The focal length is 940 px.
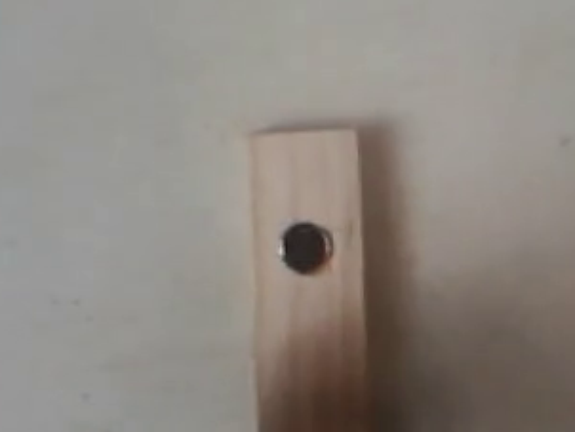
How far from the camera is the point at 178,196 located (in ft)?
0.461

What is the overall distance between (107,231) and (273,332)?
0.101 feet

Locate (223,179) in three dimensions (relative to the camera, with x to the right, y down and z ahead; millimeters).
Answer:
(-10, -5, 140)

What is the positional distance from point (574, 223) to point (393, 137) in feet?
0.096

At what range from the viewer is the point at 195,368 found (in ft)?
0.463

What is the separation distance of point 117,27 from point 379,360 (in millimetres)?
63

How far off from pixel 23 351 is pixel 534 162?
0.081 metres

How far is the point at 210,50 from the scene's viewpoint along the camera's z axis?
0.140 meters

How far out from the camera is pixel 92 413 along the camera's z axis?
0.142 meters

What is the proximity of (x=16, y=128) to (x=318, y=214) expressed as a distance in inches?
1.89

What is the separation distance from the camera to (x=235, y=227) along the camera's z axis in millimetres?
140

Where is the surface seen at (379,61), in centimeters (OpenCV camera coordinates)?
(1.3, -2.3, 13.9)

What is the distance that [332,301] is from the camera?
0.129m

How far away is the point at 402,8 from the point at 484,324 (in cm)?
4.8

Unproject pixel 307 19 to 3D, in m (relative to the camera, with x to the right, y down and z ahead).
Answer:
(0.003, -0.029, 0.139)

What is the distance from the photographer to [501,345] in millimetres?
140

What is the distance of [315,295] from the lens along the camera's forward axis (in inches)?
5.09

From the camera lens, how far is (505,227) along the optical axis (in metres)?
0.139
